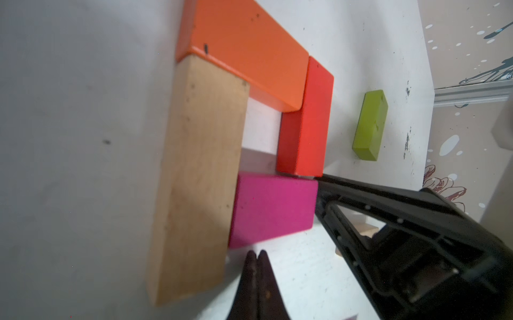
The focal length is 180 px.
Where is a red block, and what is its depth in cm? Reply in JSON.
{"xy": [305, 119], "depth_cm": 9.7}
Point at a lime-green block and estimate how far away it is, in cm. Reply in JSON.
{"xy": [370, 124], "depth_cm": 17.2}
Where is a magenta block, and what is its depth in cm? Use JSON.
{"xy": [273, 207], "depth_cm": 8.7}
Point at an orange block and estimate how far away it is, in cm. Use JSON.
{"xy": [244, 52], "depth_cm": 6.8}
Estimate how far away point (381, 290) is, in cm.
9.9
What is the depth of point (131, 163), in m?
0.060
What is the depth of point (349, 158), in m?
0.174
